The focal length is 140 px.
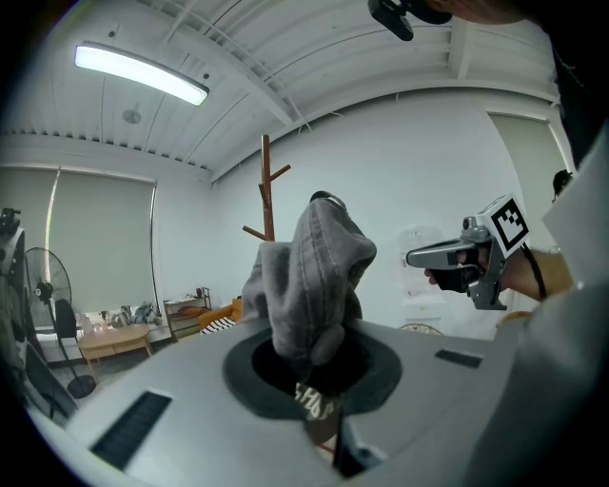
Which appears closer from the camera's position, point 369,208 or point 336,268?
point 336,268

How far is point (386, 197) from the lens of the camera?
1061 mm

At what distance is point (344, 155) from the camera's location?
1250 mm

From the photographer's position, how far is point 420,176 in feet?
2.992

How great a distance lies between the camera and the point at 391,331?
0.222 feet

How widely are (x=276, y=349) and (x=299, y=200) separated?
1543 millimetres

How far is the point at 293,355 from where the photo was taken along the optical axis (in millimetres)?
62

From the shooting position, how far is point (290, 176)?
1.574 metres

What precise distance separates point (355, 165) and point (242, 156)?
5.175 feet

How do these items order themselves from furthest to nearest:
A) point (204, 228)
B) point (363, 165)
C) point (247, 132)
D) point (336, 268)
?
point (204, 228)
point (247, 132)
point (363, 165)
point (336, 268)

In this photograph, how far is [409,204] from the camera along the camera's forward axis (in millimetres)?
965

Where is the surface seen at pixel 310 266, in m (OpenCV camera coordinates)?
(0.003, 0.011, 0.072)

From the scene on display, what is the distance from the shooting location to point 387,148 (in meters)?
1.040

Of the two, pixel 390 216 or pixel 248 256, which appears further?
pixel 248 256

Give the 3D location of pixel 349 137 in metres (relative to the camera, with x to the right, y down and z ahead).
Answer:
(0.456, -1.088, 1.219)

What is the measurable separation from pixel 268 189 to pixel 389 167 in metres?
1.129

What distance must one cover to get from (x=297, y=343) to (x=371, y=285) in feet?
4.026

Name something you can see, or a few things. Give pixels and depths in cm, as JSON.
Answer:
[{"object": "coat rack", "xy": [266, 194], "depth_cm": 45.6}, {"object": "cap", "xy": [310, 271], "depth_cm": 7.1}]
